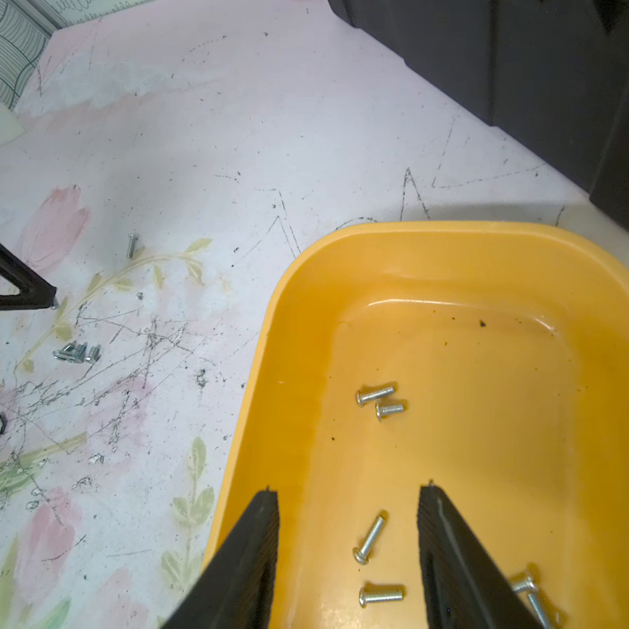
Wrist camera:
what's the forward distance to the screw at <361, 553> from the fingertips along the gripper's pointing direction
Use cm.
about 5.1 cm

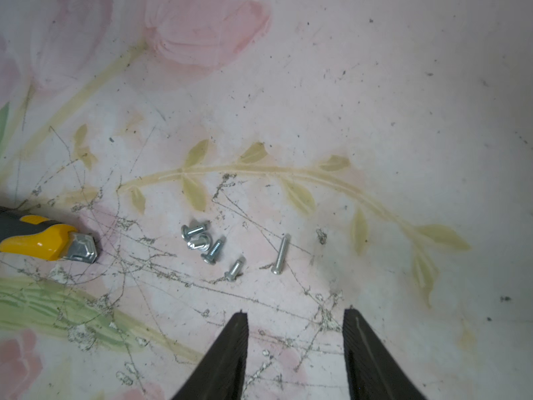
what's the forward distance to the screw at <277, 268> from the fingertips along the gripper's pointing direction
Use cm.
about 5.1 cm

